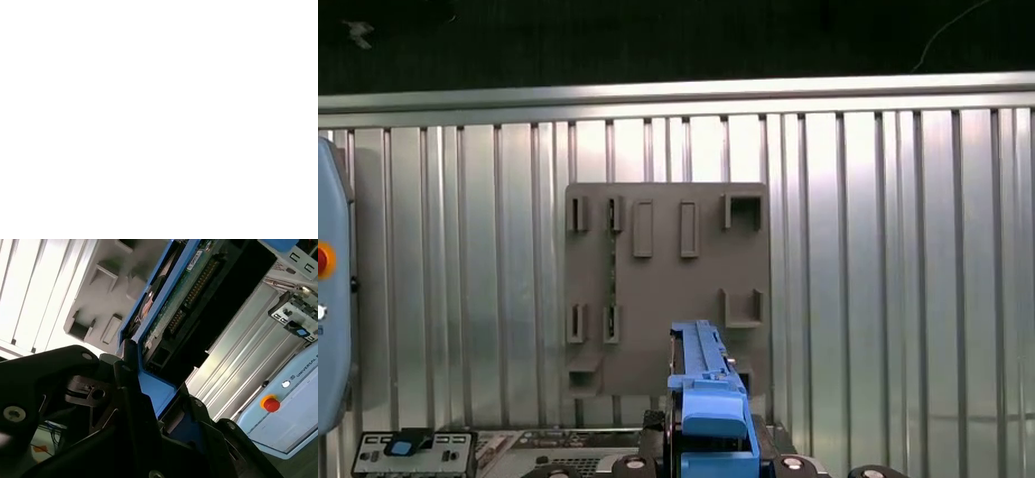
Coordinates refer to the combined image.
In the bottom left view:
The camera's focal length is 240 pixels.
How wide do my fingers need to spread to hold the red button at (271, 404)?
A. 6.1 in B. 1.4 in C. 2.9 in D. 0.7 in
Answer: B. 1.4 in
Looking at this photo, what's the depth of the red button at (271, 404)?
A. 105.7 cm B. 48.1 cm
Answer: B. 48.1 cm
